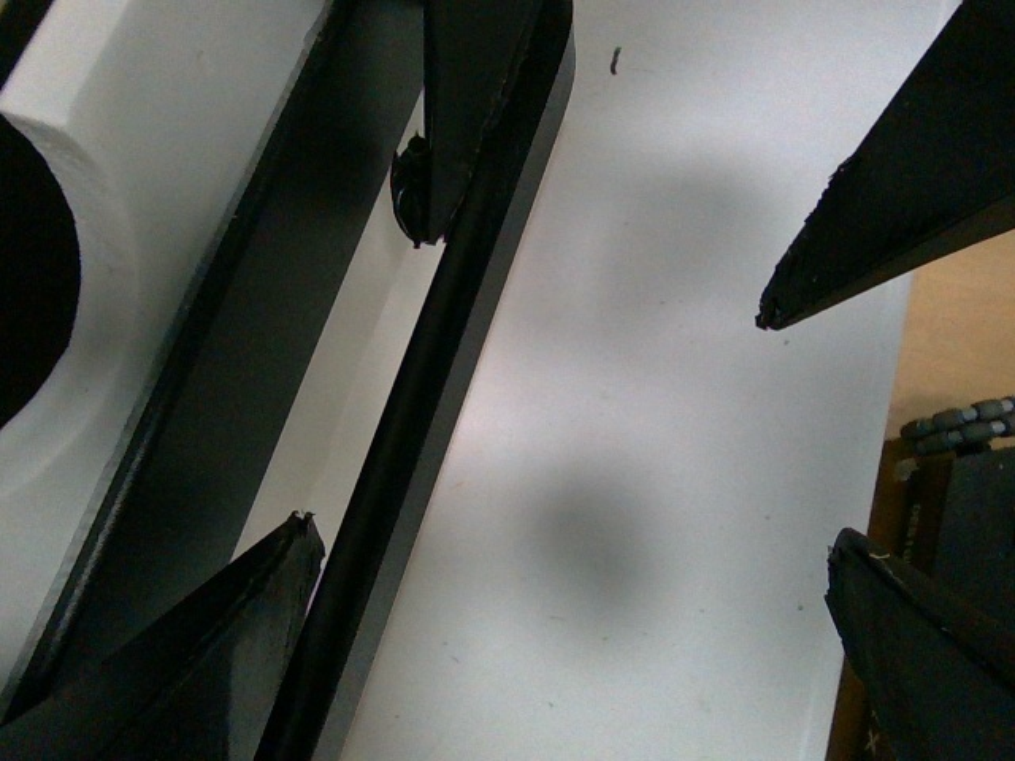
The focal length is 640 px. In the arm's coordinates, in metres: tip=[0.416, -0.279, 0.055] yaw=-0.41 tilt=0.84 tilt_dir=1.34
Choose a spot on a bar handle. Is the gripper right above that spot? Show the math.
Bar handle: at (403, 430)
Where the gripper would land: (599, 557)
Error right in the picture ≈ -0.026 m
Error up in the picture ≈ 0.015 m
Picture right, in the arm's axes = (cos(yaw), sin(yaw)) = (cos(-0.41), sin(-0.41)) = (0.917, -0.399)
Picture up, in the arm's axes = (-sin(yaw), cos(yaw)) = (0.399, 0.917)
Move = error right * picture right + error up * picture up = -0.026 * (0.917, -0.399) + 0.015 * (0.399, 0.917) = (-0.018, 0.024) m
Target = tip + move = (0.416, -0.279) + (-0.018, 0.024) = (0.398, -0.255) m
Distance to move = sqrt((-0.018)^2 + 0.024^2) = 0.030 m
Lined up (within 0.02 m)? 0.030 >= 0.02, so no
